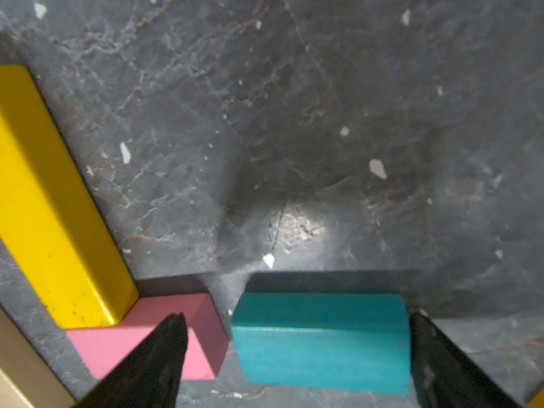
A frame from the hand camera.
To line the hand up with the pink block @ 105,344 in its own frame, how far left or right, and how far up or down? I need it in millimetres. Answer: left 81, down 22
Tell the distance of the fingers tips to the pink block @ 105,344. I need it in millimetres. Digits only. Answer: 84
